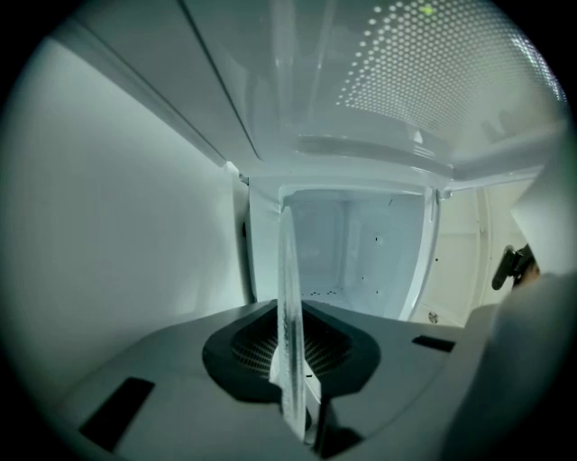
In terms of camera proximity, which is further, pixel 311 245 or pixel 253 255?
pixel 311 245

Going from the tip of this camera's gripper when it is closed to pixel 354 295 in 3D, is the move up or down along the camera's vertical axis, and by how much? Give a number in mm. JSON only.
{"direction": "down", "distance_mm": 115}

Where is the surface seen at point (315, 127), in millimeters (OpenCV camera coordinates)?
(13, -53, 58)

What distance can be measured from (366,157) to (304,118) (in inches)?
1.91

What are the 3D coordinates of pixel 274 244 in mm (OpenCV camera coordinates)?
(-15, 12, 136)

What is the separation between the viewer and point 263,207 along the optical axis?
0.127 meters

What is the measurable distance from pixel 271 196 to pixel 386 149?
3.91 inches

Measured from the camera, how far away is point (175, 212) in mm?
62

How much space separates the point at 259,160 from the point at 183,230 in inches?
2.57

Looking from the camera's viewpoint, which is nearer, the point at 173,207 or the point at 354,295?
the point at 173,207

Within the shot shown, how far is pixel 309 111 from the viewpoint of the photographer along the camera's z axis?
0.154 ft

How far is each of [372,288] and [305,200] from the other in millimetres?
273

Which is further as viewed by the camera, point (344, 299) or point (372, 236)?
point (344, 299)

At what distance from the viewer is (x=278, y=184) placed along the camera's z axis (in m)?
0.120

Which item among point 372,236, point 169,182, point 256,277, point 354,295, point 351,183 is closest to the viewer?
point 169,182

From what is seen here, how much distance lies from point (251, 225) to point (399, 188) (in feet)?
0.529

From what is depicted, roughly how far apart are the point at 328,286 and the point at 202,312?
390mm

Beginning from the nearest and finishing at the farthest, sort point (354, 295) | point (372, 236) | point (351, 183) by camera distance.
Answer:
point (351, 183)
point (372, 236)
point (354, 295)

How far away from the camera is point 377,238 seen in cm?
25.3

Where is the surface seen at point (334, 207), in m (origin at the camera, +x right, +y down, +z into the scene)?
(0.128, -0.072, 0.370)

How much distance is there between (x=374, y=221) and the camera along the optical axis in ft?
0.832

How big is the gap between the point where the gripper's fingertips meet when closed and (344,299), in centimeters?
31.8

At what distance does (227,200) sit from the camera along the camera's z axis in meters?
0.124

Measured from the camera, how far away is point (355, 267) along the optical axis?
0.343 metres

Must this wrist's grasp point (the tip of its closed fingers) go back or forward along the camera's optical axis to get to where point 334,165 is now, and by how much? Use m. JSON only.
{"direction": "back", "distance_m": 0.022}

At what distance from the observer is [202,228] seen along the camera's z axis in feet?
0.289

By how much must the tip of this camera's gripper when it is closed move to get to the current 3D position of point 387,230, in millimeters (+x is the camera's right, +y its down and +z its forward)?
(166, -57, 102)
